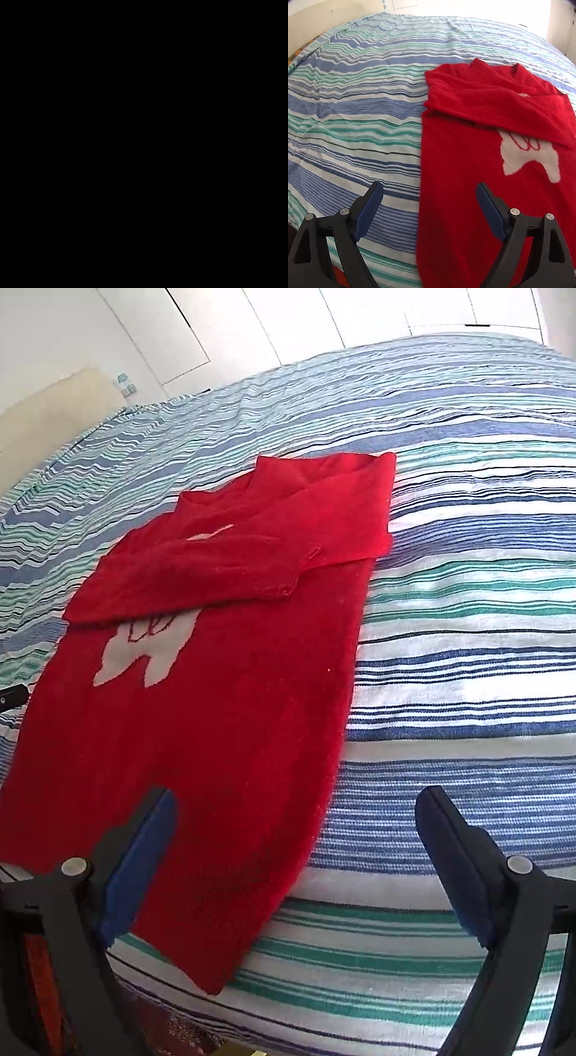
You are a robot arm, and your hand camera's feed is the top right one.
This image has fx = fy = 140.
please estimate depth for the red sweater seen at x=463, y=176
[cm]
15.8
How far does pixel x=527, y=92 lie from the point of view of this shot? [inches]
9.6
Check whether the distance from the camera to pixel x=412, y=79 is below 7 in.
no
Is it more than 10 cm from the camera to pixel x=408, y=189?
yes
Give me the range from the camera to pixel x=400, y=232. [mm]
128
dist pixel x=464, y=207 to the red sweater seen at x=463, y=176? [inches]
1.4
